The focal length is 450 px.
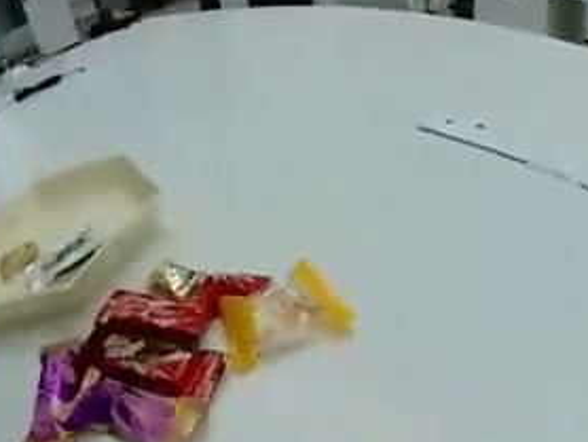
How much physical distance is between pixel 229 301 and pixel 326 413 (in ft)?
0.311

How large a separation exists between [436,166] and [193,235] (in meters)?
0.219

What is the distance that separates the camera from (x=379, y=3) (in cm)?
278.3

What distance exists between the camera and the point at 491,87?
542 millimetres

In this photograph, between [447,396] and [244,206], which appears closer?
[447,396]

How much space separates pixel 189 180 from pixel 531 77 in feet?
1.672

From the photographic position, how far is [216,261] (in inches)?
12.57

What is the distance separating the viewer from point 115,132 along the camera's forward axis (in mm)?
595

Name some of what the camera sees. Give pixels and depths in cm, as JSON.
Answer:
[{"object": "cream hexagonal plastic tray", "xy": [123, 182], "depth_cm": 42.4}]

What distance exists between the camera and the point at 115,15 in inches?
218.81

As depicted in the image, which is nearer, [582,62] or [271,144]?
[271,144]

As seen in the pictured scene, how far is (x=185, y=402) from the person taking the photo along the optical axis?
0.690 feet

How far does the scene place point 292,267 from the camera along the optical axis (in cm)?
27.7

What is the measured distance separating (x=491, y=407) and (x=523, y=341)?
0.050 meters

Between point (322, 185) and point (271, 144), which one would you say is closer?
point (322, 185)

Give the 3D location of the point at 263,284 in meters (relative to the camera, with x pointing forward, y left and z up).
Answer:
(0.284, 0.020, -0.040)

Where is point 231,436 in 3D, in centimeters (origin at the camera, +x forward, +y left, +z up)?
(20.4, 3.2, -10.7)

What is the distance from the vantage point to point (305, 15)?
108.8cm
